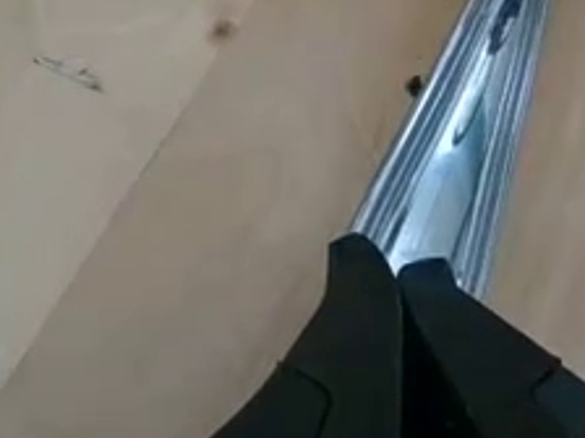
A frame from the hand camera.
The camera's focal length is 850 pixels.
the spot at pixel x=351, y=381 depth estimate:
7 centimeters
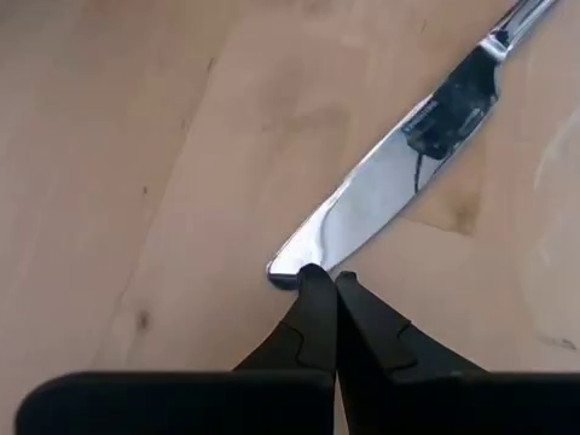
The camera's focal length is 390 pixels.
the spot at pixel x=523, y=294 depth estimate:
11 centimeters
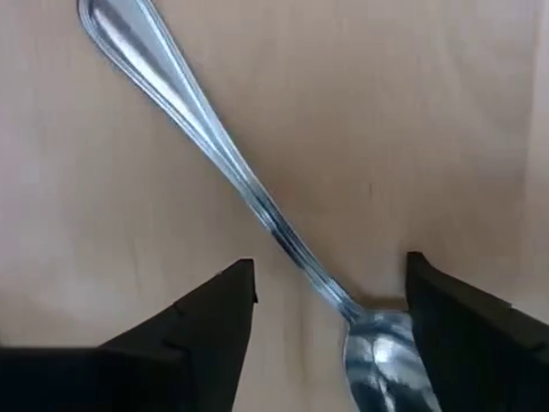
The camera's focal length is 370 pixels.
the spot at pixel x=476, y=214 depth estimate:
9 centimeters
